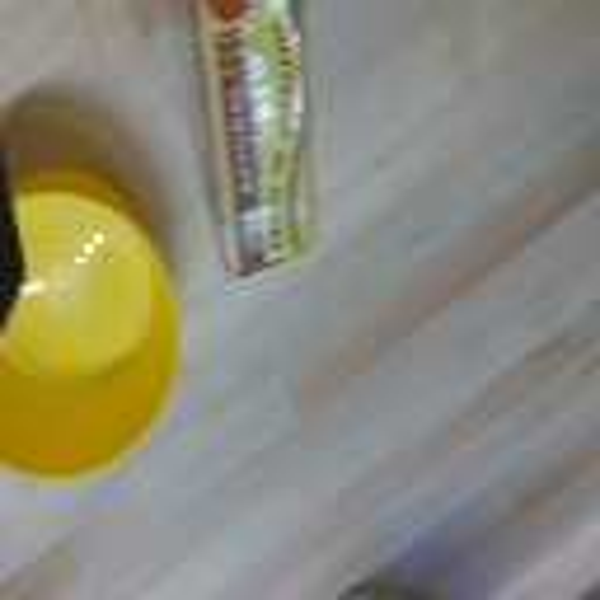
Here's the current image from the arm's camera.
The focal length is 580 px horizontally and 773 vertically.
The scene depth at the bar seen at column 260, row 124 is 0.204 m.
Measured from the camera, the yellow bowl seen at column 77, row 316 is 0.335 m away.
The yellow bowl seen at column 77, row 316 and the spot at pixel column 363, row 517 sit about 0.259 m from each other.
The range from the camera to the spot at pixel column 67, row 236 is 0.318 m.
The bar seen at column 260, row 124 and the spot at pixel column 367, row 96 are 0.152 m apart.
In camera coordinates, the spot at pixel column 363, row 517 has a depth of 0.474 m.
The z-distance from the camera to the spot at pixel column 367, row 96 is 0.339 m.
